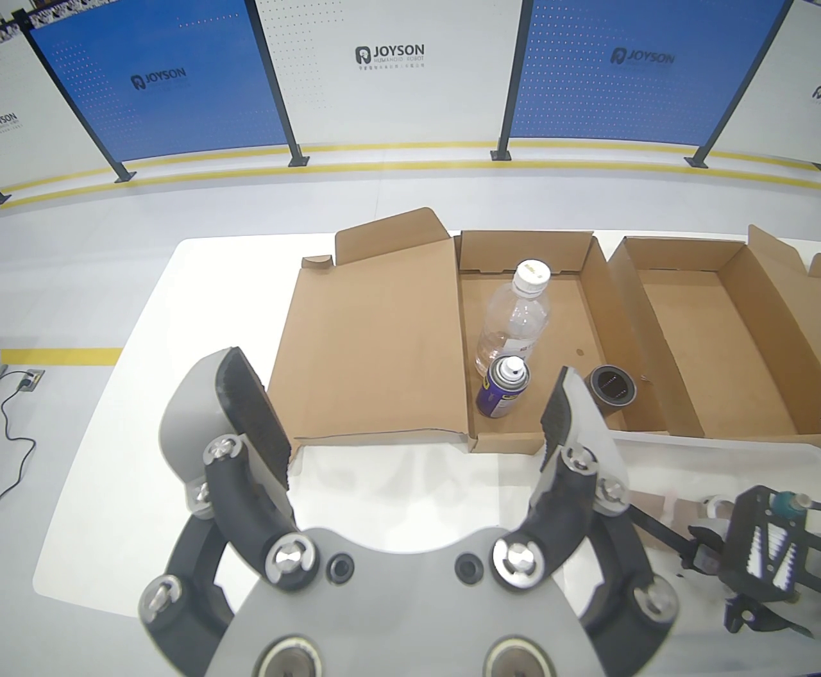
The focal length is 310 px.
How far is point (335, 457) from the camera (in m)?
0.38
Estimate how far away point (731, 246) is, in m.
0.45
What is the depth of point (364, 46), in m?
1.68
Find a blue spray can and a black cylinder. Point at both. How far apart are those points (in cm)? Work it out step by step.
Blue spray can: pixel (504, 386), depth ≈ 31.6 cm
Black cylinder: pixel (614, 384), depth ≈ 34.9 cm
Difference in the image plane ≈ 14.0 cm
Depth difference = 34.9 - 31.6 = 3.3 cm
Distance = sqrt(difference in the image plane^2 + depth difference^2) = sqrt(14.0^2 + 3.3^2) = 14.4 cm
